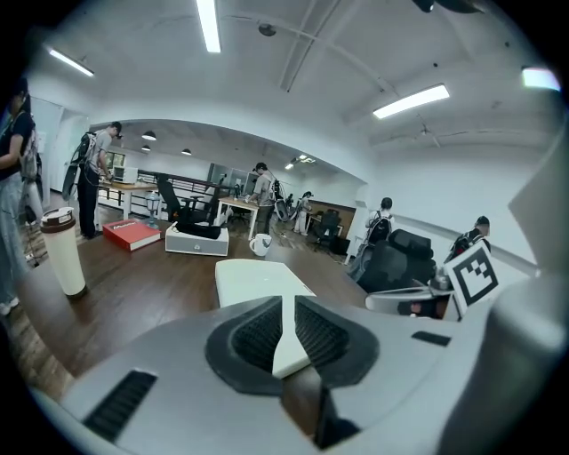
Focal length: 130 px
Question: How much more distant than the spot at (208, 114) is the spot at (355, 122) (metres)? Digits only.
Answer: 0.31

Question: How far is the spot at (263, 140) from the spot at (355, 122) (metres)? Digits only.
Answer: 2.04

Question: Checking: how far is the spot at (338, 108) from my camera right now (metres)? Digits only.
Answer: 2.32

Question: In the actual world, the spot at (338, 108) is how far from the spot at (302, 131) (metres)? Digits only.
Answer: 1.07

Question: Work out how far the spot at (241, 117) is from the camera's viewpoint. I need it in metres. Digits only.
Answer: 2.13

